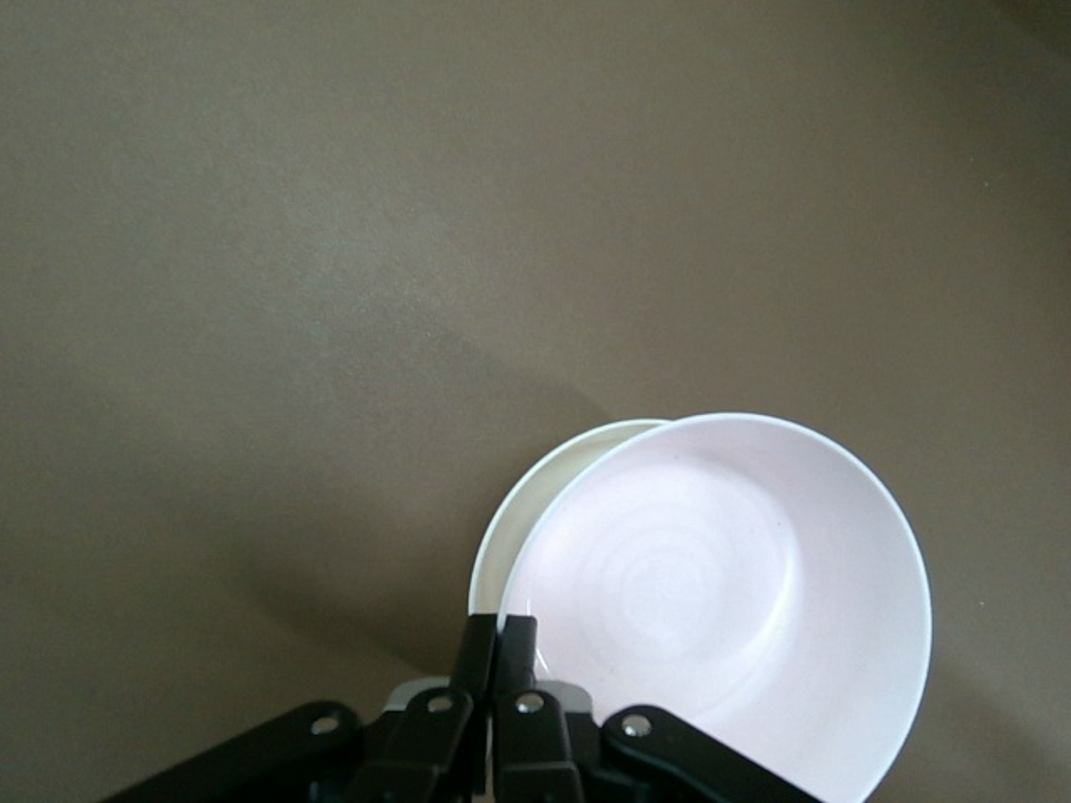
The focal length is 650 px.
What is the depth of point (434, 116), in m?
0.235
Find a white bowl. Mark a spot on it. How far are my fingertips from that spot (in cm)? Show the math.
Where the fingertips would meet: pixel (500, 653), depth ≈ 16.4 cm
White bowl: pixel (723, 576), depth ≈ 21.2 cm
Forward = object depth - fingertip depth = 21.2 - 16.4 = 4.8 cm
Right of the fingertips ≈ 7.0 cm
Down from the fingertips ≈ -0.7 cm
Straight-line distance = sqrt(forward^2 + right^2 + down^2) = sqrt(4.8^2 + 7.0^2 + (-0.7)^2) = 8.5 cm
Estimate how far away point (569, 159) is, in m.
0.248
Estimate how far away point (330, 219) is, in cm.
22.6
